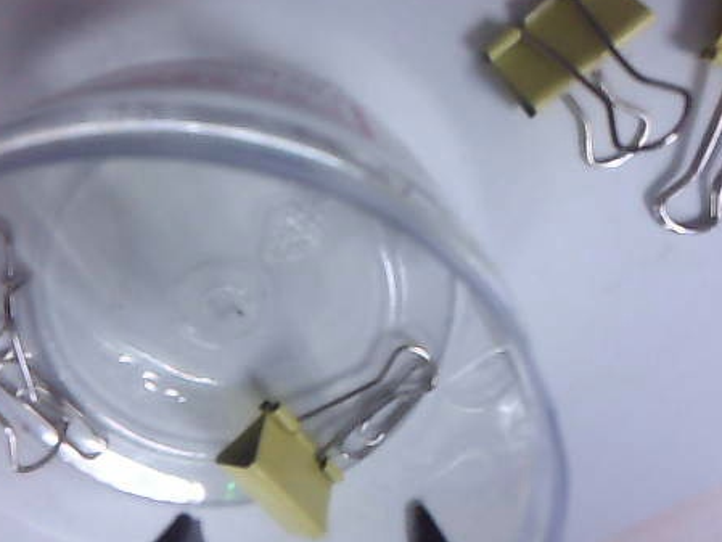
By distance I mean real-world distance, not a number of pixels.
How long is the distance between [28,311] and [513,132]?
9.6 centimetres

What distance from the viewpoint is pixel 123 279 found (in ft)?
0.441

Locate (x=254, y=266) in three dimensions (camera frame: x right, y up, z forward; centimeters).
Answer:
(-2.0, 0.1, 13.6)

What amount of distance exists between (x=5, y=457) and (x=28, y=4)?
9.2 centimetres

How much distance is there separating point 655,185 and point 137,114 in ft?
0.319

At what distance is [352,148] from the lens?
124 millimetres

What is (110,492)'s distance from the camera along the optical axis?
6.37 inches

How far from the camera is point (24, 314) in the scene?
0.137m

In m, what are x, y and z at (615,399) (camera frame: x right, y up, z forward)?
(0.056, -0.028, 0.162)

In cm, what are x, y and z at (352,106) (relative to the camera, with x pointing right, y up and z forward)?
(-0.1, 3.0, 13.1)

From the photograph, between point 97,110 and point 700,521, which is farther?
point 700,521

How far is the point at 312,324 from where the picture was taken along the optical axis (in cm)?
14.2

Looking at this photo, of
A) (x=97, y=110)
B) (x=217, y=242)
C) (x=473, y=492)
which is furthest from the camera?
(x=473, y=492)

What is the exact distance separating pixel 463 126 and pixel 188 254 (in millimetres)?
56

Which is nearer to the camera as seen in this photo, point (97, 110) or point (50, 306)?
point (97, 110)

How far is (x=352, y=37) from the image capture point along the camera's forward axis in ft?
0.415

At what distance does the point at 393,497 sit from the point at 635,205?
0.083 metres

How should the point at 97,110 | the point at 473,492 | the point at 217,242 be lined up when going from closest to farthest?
the point at 97,110 < the point at 217,242 < the point at 473,492

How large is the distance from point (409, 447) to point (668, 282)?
0.212 feet

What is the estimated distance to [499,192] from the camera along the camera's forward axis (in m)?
0.140

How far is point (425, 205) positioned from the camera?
0.133 metres

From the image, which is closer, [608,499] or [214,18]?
[214,18]

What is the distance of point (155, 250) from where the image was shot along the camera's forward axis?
132 mm
